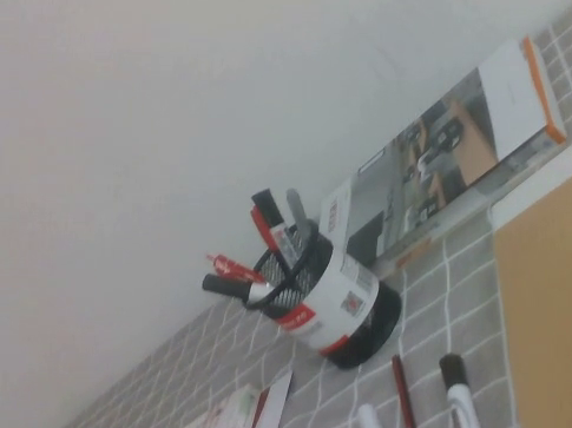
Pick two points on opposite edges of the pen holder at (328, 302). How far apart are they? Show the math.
Physical size: about 11.9 cm
Edge pixels: (266, 252), (378, 347)
Apparent size = sqrt((378 - 266)^2 + (347 - 252)^2) = 147 px
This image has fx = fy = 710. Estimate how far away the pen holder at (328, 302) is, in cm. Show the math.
Depth = focal length * physical size / apparent size = 710 * 11.9 / 147 = 57.5 cm
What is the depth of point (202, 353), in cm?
86.7
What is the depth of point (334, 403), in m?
0.558
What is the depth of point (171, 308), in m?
1.010
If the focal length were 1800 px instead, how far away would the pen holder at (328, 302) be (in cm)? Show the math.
Depth = focal length * physical size / apparent size = 1800 * 11.9 / 147 = 145.7 cm
